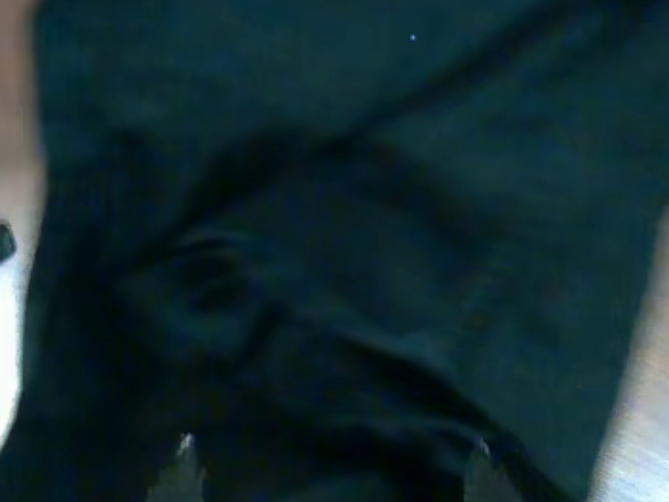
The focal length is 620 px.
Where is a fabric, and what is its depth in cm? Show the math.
Pixel: (381, 116)
Endpoints: (47, 190), (651, 259)
Size in pixels = sqrt((651 - 47)^2 + (259 - 190)^2) = 608 px
True size ≈ 27.7 cm
Distance from the camera = focal length * true size / size in pixels = 620 * 27.7 / 608 = 28.2 cm
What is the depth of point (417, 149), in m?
0.26
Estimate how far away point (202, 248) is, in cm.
28.0
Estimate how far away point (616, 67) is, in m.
0.24
